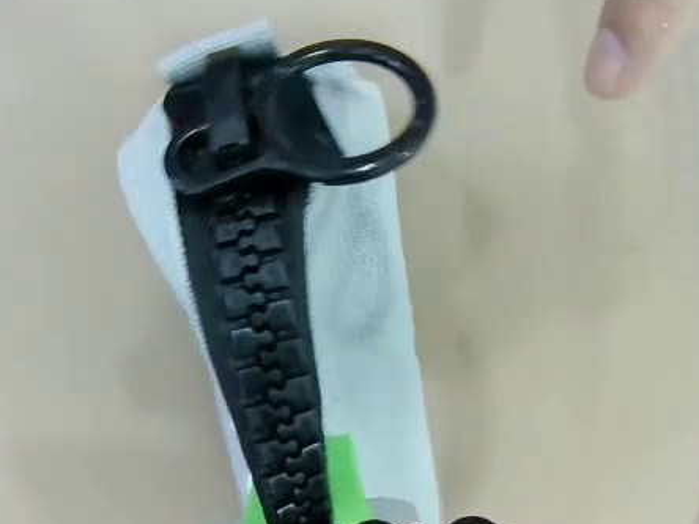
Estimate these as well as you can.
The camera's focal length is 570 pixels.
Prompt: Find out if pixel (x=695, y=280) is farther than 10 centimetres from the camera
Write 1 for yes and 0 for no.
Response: 1

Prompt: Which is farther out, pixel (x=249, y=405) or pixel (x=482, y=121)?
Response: pixel (x=482, y=121)

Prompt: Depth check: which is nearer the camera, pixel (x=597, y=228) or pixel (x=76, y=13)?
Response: pixel (x=76, y=13)

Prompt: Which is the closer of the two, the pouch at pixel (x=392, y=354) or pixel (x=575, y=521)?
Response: pouch at pixel (x=392, y=354)

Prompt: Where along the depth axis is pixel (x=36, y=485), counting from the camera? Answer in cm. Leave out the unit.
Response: 21.8

